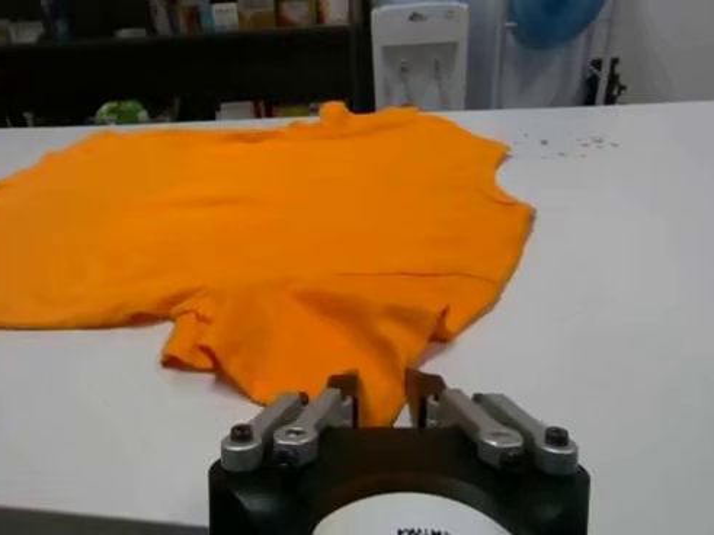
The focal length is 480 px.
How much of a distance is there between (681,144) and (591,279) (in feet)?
0.979

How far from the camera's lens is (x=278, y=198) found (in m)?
0.429

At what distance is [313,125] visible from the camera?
611 mm

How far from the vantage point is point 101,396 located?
0.763 feet

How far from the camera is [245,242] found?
35.6 centimetres

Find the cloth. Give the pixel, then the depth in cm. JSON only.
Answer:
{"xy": [266, 218], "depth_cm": 39.2}

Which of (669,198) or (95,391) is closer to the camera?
(95,391)

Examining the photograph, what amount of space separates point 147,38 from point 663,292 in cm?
193.4

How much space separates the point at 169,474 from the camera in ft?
0.626

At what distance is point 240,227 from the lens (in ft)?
1.237

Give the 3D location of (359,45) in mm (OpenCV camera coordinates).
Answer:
(10, -823, 1767)

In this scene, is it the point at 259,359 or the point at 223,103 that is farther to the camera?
the point at 223,103

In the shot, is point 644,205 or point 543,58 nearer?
point 644,205

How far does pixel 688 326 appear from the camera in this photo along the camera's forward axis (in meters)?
0.244

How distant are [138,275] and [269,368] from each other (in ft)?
0.471

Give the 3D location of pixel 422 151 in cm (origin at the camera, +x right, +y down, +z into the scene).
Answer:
(6.9, -12.2, 50.3)

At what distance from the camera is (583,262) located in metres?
0.305

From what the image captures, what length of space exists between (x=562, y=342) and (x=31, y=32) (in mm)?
2403
